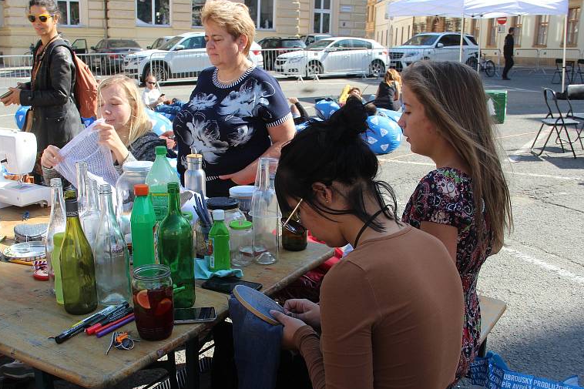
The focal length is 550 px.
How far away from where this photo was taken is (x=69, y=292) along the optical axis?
169 centimetres

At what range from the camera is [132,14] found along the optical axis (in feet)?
82.8

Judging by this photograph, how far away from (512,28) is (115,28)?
56.8ft

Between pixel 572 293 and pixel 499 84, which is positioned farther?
pixel 499 84

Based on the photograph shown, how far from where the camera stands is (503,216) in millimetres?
1966

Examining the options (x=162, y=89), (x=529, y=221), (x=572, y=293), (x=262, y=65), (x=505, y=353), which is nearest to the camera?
(x=505, y=353)

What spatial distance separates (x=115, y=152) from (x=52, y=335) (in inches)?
50.3

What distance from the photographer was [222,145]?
3003mm

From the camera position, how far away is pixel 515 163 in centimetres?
806

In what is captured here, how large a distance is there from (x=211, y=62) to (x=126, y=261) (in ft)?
4.93

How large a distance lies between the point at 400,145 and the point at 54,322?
8.02 meters

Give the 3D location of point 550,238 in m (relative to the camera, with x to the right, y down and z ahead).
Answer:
(2.41, 0.41, 5.12)

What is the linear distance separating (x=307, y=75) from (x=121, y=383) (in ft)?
56.1

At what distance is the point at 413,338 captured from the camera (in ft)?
4.43

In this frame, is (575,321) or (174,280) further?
(575,321)

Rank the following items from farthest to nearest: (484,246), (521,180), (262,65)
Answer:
(262,65)
(521,180)
(484,246)

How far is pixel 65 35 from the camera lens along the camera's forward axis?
24214mm

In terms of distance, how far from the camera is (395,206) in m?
1.68

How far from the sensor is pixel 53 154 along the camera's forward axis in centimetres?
252

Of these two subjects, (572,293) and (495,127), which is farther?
(572,293)

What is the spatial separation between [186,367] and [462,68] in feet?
4.84

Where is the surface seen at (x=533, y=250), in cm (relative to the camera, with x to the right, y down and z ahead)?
(214, 50, 486)

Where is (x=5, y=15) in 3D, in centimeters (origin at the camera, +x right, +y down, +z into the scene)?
(-1231, -769, 2356)
